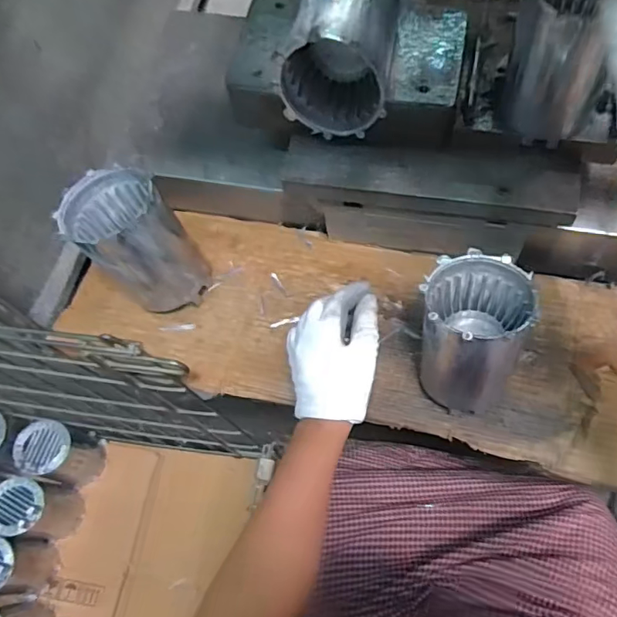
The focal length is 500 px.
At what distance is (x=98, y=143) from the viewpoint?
0.691 meters

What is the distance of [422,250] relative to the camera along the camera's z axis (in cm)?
56.0

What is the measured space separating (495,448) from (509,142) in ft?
0.966

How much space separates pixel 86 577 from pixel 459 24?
36.51 inches

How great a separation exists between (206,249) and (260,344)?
0.424ft

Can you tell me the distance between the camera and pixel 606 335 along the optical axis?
484 mm

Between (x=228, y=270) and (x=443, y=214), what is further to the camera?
(x=228, y=270)

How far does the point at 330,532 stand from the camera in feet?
1.839

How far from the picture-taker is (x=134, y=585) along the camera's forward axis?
0.828 metres

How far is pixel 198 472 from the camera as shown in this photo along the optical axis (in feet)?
3.071

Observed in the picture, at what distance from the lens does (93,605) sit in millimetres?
804

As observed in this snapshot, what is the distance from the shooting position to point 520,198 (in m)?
0.466

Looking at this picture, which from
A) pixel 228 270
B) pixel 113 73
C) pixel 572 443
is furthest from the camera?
pixel 113 73

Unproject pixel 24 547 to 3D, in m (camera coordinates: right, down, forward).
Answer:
(-0.449, 0.389, 0.816)

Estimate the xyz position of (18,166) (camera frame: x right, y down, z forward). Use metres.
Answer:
(-0.291, -0.136, 0.596)

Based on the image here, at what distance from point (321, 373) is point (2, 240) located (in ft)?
1.220

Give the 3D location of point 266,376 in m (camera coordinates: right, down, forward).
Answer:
(-0.040, 0.073, 0.517)

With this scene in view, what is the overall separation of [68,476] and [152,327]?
1.381ft

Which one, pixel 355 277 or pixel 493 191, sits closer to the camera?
pixel 493 191

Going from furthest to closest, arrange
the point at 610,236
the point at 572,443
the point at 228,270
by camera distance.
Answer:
the point at 228,270, the point at 610,236, the point at 572,443

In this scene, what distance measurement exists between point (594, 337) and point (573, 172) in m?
0.162

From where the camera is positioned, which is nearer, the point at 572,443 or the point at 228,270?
the point at 572,443

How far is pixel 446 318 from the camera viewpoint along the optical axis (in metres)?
0.459
